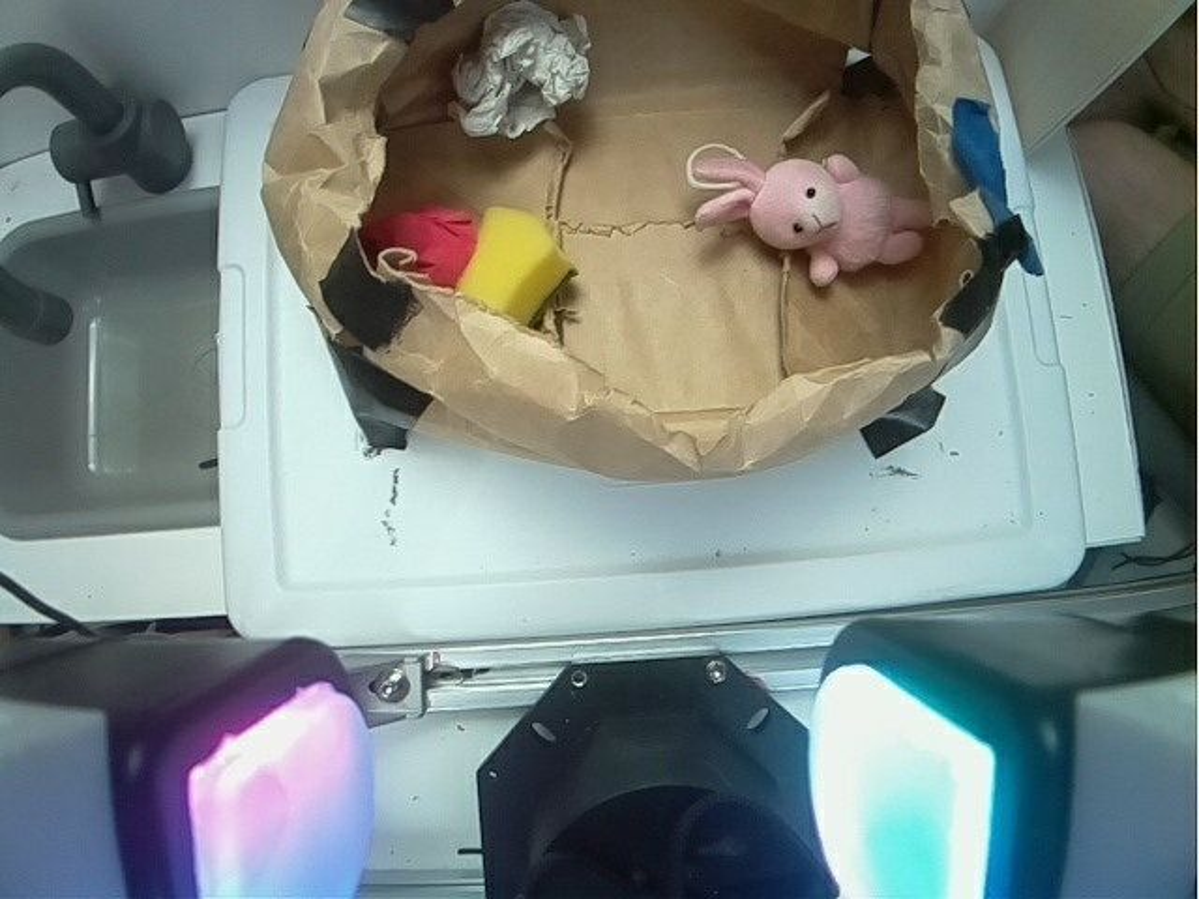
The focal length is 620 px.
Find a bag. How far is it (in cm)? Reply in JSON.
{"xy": [694, 356], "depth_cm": 29.3}
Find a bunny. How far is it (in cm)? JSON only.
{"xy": [830, 210], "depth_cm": 25.4}
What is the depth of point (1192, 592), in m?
0.28
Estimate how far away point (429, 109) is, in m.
0.30
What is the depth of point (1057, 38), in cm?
26.4
